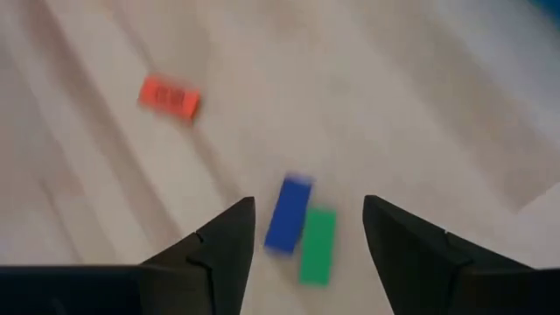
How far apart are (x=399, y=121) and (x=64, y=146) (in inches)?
9.74

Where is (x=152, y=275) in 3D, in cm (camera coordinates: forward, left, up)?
(3.8, 1.7, -1.6)

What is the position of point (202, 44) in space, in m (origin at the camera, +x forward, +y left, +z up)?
(0.215, 0.060, 0.088)

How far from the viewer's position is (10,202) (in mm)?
210

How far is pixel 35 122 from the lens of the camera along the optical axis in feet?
0.718

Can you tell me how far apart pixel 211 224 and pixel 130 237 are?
151 mm

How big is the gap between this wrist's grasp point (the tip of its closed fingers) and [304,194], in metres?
0.078

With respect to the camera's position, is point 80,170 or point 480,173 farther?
point 80,170

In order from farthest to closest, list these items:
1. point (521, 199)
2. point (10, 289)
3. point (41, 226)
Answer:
point (41, 226), point (521, 199), point (10, 289)

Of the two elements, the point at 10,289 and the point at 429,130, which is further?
the point at 429,130

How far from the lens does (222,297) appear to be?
6.7 cm

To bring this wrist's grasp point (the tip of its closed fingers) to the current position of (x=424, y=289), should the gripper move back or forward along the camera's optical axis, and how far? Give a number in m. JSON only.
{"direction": "back", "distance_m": 0.041}

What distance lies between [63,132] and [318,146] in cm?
19.5

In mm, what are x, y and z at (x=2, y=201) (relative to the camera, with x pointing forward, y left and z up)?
(211, 210, -32)

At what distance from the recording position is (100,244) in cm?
19.8

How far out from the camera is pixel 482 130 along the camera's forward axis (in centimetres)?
18.6

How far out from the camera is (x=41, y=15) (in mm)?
234

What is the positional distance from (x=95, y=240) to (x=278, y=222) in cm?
13.2

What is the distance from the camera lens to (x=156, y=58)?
217 millimetres

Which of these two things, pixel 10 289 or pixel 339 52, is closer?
pixel 10 289

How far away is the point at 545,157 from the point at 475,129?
4.5 centimetres

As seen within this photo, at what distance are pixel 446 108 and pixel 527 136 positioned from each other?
5.3 centimetres

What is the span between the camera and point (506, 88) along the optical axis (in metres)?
0.188

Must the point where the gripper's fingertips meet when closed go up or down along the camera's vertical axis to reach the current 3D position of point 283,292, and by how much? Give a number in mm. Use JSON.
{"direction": "down", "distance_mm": 68}

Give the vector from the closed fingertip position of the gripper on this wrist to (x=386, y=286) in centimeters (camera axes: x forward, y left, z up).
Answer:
(-2.1, -2.2, -2.1)

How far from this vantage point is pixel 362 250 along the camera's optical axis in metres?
0.181

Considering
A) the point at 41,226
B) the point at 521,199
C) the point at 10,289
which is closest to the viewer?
the point at 10,289
